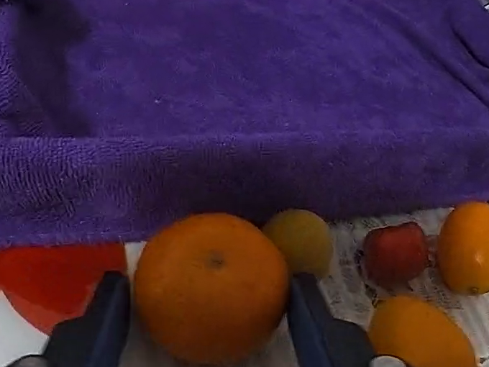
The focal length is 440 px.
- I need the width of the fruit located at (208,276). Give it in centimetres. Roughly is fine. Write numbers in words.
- Four centimetres
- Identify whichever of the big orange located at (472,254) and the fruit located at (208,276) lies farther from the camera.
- The big orange
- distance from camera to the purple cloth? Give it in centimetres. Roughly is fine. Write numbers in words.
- Nineteen centimetres
